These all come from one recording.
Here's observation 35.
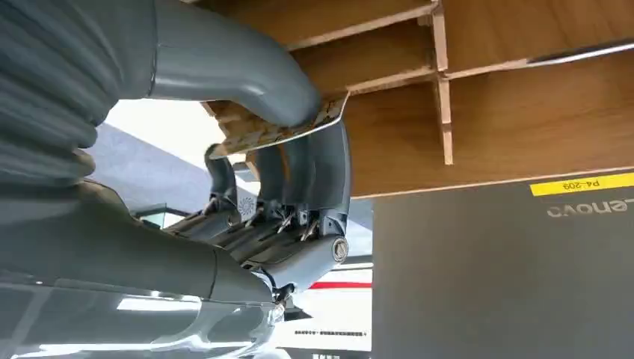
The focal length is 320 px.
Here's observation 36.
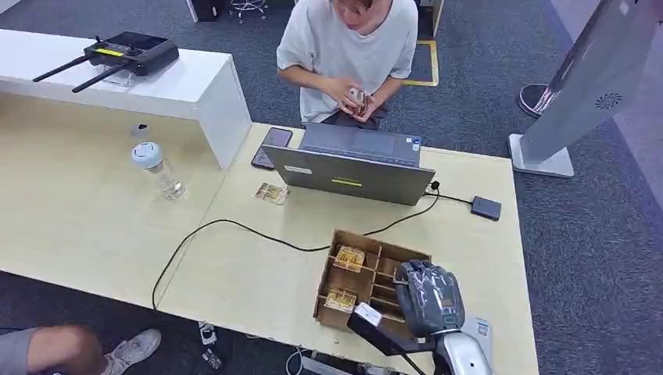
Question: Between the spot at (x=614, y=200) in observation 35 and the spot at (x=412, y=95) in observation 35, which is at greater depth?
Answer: the spot at (x=614, y=200) in observation 35

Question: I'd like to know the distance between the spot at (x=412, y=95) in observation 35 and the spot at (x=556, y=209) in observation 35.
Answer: ~17.1 cm

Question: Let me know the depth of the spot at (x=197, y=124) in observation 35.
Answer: ~37.7 cm

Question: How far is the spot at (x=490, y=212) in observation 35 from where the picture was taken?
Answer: ~28.1 cm

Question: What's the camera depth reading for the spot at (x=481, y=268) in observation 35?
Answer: ~25.8 cm

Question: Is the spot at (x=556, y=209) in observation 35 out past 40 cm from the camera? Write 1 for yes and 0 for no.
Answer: 0

